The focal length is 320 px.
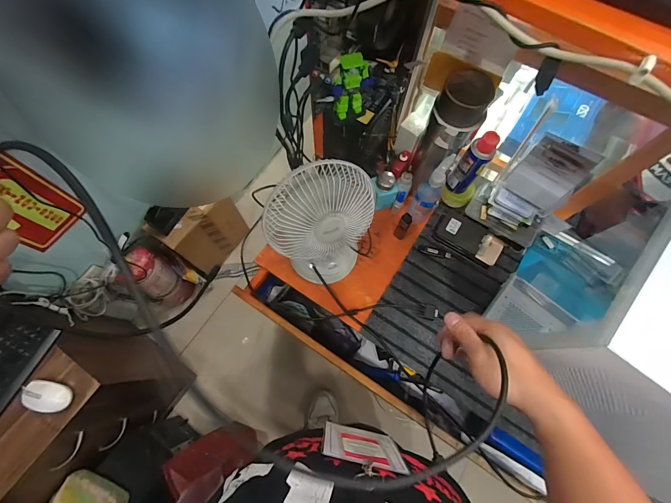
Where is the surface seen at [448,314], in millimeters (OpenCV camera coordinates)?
(149, 83, 423)

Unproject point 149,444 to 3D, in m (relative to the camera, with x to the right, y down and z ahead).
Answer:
(-0.586, 0.610, 1.016)

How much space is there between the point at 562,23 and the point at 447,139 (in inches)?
12.67

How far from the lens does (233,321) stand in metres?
1.491

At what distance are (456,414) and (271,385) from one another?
884 millimetres

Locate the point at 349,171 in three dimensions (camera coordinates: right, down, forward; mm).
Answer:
(23, -130, 520)

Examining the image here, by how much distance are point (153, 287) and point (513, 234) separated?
45.66 inches

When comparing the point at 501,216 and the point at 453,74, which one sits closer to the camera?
the point at 453,74

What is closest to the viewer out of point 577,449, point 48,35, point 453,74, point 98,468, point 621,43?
point 621,43

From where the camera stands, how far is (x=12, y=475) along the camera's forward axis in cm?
71.2

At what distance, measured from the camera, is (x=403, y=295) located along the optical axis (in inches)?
27.66

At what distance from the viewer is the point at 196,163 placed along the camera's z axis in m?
1.276

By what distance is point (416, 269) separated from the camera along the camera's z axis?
2.439 feet

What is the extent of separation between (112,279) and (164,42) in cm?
77.2

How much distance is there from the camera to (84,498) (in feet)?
2.903

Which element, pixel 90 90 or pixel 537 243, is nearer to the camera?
pixel 537 243

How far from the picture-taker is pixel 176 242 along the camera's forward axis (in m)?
1.189

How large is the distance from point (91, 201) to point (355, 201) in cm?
92.6

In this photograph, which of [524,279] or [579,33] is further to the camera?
[524,279]

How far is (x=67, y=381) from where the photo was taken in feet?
2.584

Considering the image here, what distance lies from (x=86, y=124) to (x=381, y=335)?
98.4 centimetres

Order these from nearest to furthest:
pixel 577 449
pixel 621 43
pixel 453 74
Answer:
pixel 621 43, pixel 577 449, pixel 453 74

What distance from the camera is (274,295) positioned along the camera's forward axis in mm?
817
